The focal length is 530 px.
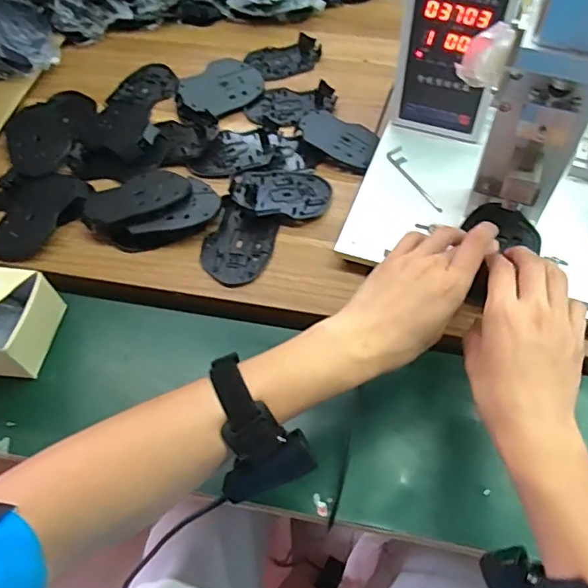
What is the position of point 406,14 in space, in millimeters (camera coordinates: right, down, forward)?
(113, -279, 521)

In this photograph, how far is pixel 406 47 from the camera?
21.58 inches

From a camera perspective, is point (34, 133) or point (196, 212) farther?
point (34, 133)

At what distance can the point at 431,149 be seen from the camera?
60.4cm

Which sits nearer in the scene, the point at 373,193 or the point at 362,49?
the point at 373,193

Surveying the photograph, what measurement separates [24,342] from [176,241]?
0.18 metres

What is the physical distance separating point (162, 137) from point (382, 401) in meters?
0.41

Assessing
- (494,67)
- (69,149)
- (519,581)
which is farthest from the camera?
(69,149)

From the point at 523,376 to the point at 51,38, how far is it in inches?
29.54

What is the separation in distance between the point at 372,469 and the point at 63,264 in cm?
37.3

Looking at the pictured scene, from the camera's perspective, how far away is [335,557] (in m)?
1.07

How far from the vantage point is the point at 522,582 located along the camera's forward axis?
1.111 ft

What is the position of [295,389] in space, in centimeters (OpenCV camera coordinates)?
(0.1, 6.7, 36.9)

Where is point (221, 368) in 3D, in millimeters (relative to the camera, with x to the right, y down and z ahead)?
(-53, 55, 393)

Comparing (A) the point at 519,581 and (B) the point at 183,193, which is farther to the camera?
(B) the point at 183,193

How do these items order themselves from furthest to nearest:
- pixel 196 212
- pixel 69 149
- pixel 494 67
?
1. pixel 69 149
2. pixel 196 212
3. pixel 494 67

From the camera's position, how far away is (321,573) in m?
1.06

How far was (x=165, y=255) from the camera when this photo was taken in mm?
574

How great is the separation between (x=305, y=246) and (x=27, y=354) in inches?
11.48

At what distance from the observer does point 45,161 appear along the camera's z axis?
25.26 inches

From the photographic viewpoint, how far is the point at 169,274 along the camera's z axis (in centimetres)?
55.4

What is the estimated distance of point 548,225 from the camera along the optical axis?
520mm

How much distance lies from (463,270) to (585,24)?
176 mm
